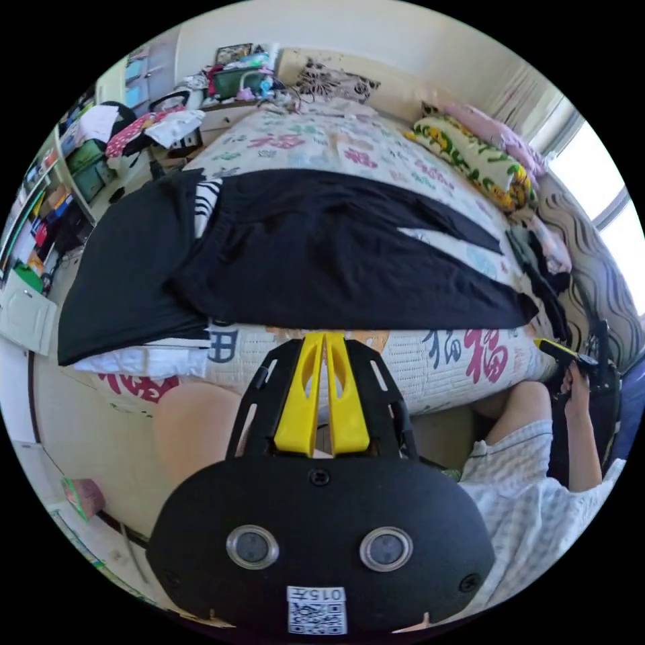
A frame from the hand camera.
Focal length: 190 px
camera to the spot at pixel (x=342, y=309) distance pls About 25.4 cm
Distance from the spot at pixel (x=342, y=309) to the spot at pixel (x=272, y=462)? About 22.0 cm
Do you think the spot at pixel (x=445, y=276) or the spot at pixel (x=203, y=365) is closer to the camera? The spot at pixel (x=203, y=365)
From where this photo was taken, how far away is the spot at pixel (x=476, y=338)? About 29.7 cm
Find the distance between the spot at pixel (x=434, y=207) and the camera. About 38.1 cm
